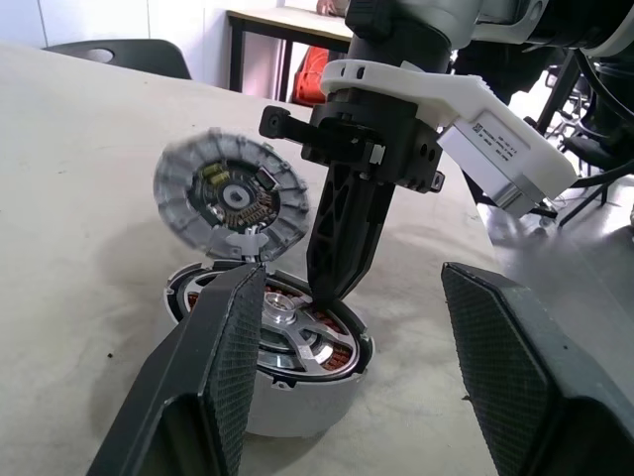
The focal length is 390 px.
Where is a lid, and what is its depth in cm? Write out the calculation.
Location: (230, 197)
Endpoints: (154, 175), (307, 220)
Apparent span = √((307 − 154)² + (220 − 175)²) = 159 px
True span ≈ 7.9 cm
Distance = focal length × true span / apparent span = 390 × 7.9 / 159 = 19.4 cm
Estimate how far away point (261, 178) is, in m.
0.200
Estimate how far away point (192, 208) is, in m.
0.188
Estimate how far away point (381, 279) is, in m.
0.259
